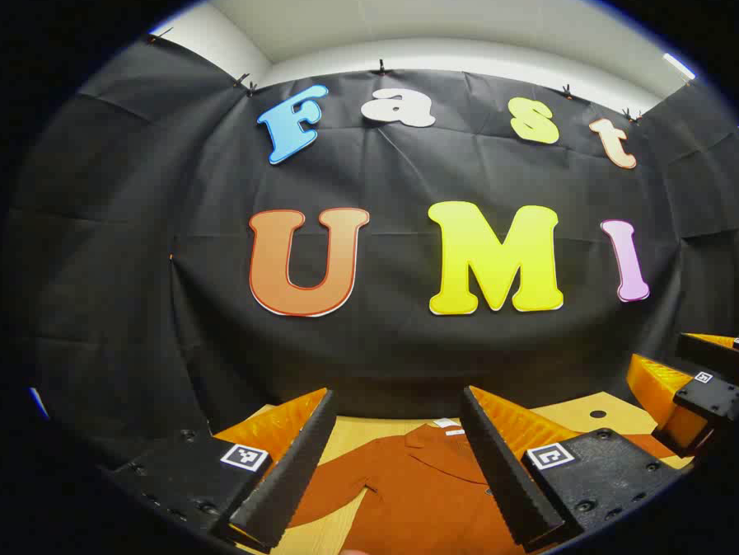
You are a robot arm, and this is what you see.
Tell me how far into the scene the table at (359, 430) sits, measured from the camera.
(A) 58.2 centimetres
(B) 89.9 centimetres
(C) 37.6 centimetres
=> A
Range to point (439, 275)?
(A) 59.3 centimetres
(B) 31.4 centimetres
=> A
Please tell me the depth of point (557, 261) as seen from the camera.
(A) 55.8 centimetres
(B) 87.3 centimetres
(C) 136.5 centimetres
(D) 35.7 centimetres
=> A
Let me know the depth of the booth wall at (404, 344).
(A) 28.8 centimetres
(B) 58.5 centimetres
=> B
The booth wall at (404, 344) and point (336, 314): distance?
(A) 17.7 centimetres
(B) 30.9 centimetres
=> A
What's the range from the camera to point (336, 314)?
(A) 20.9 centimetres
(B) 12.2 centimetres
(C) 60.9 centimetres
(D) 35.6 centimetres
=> C
